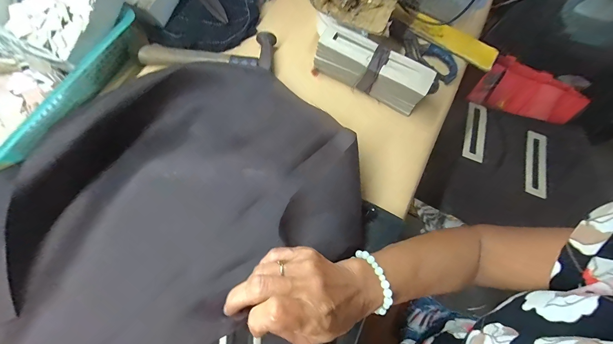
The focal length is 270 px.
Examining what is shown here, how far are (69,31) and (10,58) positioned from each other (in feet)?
0.280

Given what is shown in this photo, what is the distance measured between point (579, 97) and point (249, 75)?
29.39 inches

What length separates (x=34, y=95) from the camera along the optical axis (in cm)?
32.5

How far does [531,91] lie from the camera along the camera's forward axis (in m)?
0.655

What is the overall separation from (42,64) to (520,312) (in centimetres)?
58.8

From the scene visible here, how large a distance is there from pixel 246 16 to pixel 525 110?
0.722 metres

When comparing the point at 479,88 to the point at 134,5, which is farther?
the point at 479,88

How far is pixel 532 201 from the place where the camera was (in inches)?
20.93

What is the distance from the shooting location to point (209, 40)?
1.308 ft

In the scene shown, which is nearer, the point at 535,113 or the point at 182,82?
the point at 182,82

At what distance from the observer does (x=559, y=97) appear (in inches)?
24.78

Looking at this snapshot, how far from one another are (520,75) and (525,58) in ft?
0.210

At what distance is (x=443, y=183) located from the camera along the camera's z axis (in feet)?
1.895

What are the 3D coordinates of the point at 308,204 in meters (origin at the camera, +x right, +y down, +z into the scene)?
(0.002, 0.035, 0.288)

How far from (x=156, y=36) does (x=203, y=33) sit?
69 millimetres

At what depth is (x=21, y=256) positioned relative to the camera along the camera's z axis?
275mm

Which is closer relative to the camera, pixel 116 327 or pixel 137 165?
pixel 116 327

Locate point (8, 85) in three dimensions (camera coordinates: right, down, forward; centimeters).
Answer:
(-35.7, -10.4, 32.1)

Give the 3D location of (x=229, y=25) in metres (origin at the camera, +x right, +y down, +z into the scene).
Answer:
(-0.117, -0.224, 0.410)

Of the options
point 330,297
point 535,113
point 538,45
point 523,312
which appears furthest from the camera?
point 535,113

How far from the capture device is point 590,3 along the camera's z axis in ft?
1.696

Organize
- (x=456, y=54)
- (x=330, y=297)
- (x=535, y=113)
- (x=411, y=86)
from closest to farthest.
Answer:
1. (x=330, y=297)
2. (x=411, y=86)
3. (x=456, y=54)
4. (x=535, y=113)

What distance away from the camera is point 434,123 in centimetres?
40.5
